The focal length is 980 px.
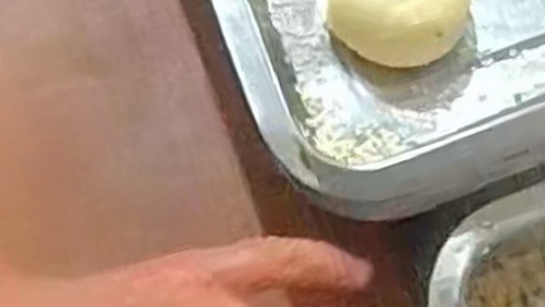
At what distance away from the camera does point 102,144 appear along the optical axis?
41.9 centimetres

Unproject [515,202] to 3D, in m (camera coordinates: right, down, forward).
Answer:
(0.083, 0.017, 0.338)

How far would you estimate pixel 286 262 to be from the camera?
31.3 centimetres

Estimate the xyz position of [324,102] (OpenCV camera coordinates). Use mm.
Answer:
(20, -19, 372)

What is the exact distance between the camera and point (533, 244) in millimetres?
349

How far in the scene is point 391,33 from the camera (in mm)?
359

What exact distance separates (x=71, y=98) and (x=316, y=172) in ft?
0.47

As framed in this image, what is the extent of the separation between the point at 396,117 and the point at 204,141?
0.09 metres

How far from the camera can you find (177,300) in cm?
29.9

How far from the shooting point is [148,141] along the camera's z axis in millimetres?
417

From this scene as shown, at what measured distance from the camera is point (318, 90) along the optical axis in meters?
0.37

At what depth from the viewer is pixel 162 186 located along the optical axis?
1.361 ft

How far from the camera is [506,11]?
38.6 centimetres

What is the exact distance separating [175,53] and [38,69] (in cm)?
6.1

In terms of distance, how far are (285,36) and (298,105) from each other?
0.03 m

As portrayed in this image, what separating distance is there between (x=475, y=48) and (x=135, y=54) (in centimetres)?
14.3

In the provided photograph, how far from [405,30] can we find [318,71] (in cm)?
3.9

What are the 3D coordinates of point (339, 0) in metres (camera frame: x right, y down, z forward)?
(0.025, -0.057, 0.363)
